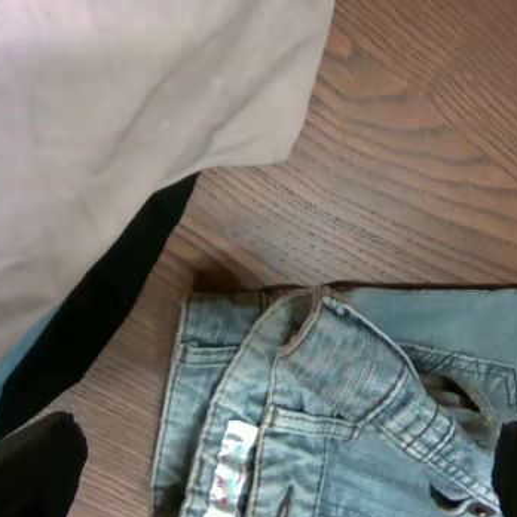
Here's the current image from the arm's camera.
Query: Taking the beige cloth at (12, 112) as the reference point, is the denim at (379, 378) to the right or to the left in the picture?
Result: right
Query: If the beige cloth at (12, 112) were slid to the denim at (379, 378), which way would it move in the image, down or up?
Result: down
